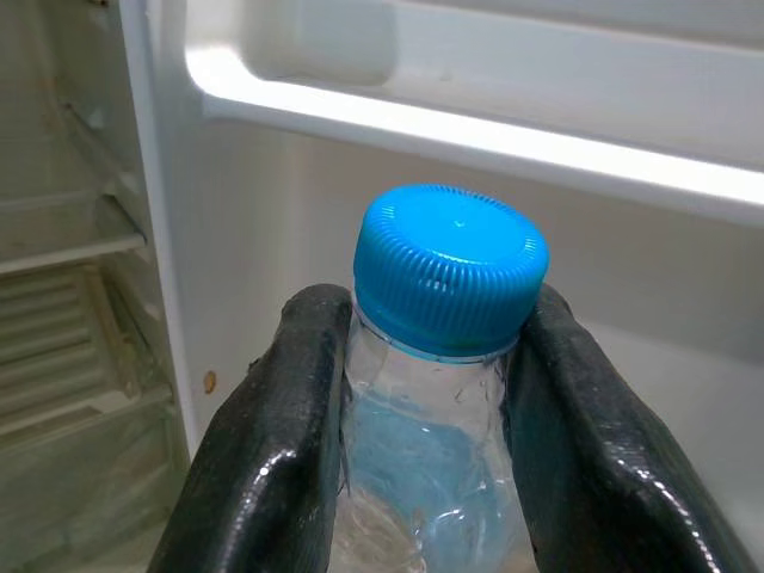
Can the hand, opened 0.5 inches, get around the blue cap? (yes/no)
No.
